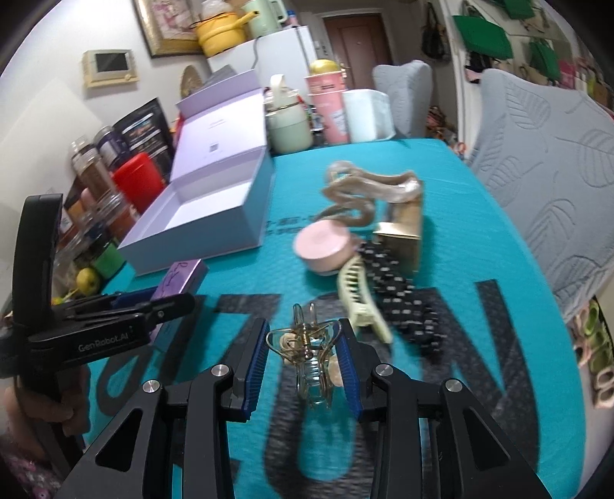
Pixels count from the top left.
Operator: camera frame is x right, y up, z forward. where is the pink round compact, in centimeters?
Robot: (1.8, 1.4, 19.7)
